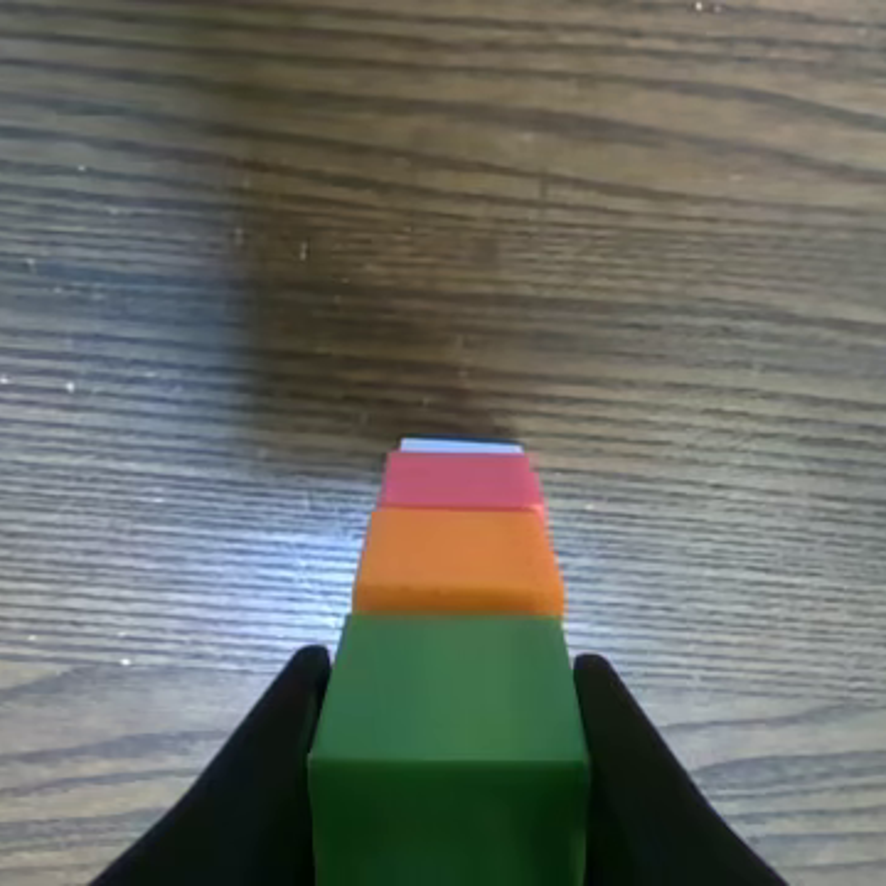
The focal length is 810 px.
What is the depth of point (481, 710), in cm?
7.9
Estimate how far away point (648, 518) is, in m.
0.177
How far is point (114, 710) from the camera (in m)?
0.189
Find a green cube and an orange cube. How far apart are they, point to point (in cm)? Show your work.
Green cube: at (446, 759), depth ≈ 7.3 cm
Orange cube: at (454, 562), depth ≈ 10.5 cm
Offset across the image ≈ 1.3 cm
Depth offset = 10.5 - 7.3 = 3.2 cm
Total distance = √(offset across the image² + depth offset²) = √(1.3² + 3.2²) = 3.5 cm
